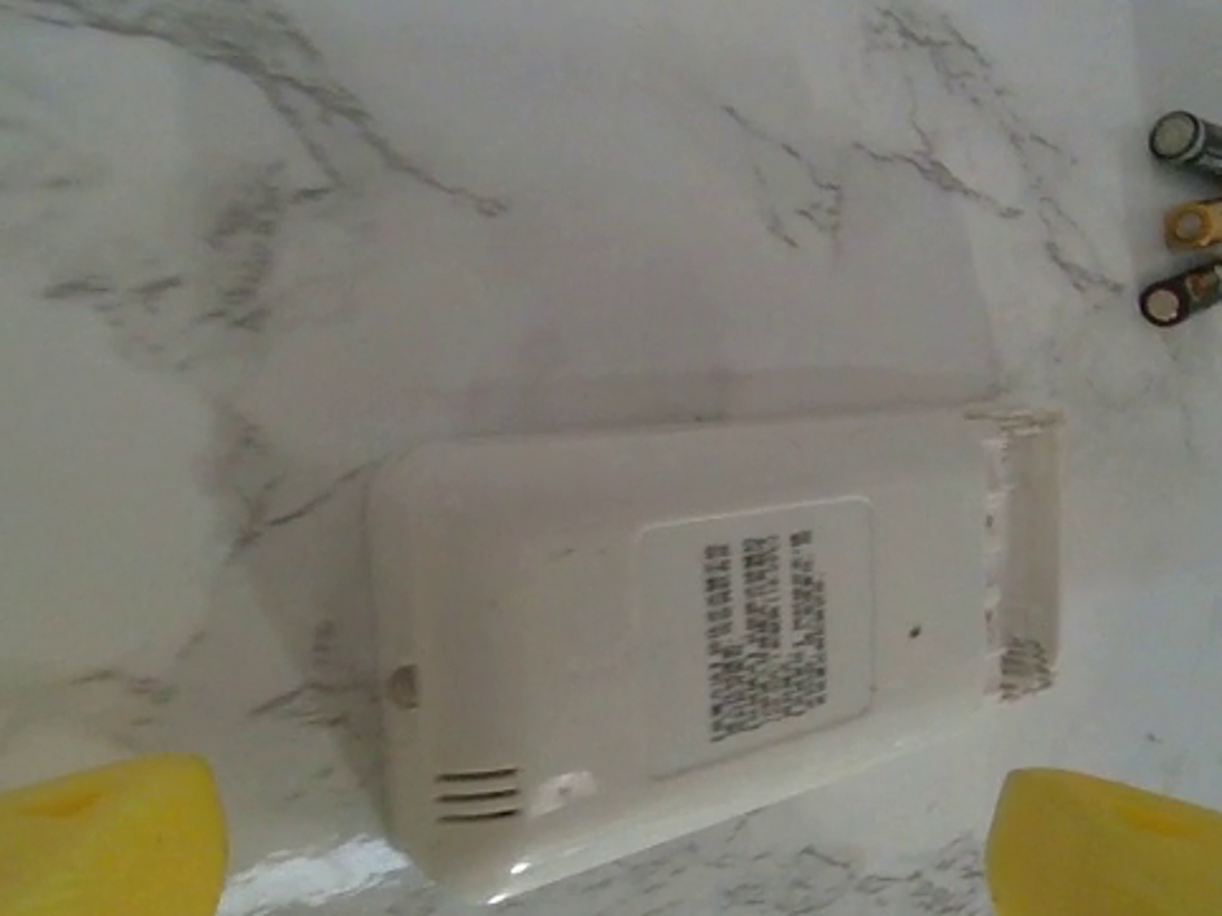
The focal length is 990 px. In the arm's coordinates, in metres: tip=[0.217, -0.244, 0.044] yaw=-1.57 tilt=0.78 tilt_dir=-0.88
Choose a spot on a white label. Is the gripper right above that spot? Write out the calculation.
White label: at (757, 598)
Spot straight below the gripper: (510, 764)
Gap right in the image ≈ 0.036 m
Gap up in the image ≈ 0.016 m
Image right, in the arm's axes = (cos(yaw), sin(yaw)) = (cos(-1.57), sin(-1.57)) = (0.001, -1.000)
Image up, in the arm's axes = (-sin(yaw), cos(yaw)) = (1.000, 0.001)
Move = gap right × image right + gap up × image up = 0.036 × (0.001, -1.000) + 0.016 × (1.000, 0.001) = (0.016, -0.036) m
Target = tip + move = (0.217, -0.244) + (0.016, -0.036) = (0.233, -0.280) m
Length of the move = √(0.016² + (-0.036)²) = 0.039 m
Lined up (within 0.02 m)? 0.039 ≥ 0.02, so no
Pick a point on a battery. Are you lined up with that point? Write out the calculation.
Battery: at (1185, 140)
Spot straight below the gripper: (510, 764)
Gap right in the image ≈ 0.168 m
Gap up in the image ≈ 0.101 m
Image right, in the arm's axes = (cos(yaw), sin(yaw)) = (cos(-1.57), sin(-1.57)) = (0.001, -1.000)
Image up, in the arm's axes = (-sin(yaw), cos(yaw)) = (1.000, 0.001)
Move = gap right × image right + gap up × image up = 0.168 × (0.001, -1.000) + 0.101 × (1.000, 0.001) = (0.101, -0.168) m
Target = tip + move = (0.217, -0.244) + (0.101, -0.168) = (0.318, -0.412) m
Length of the move = √(0.101² + (-0.168)²) = 0.196 m
Lined up (within 0.02 m)? 0.196 ≥ 0.02, so no
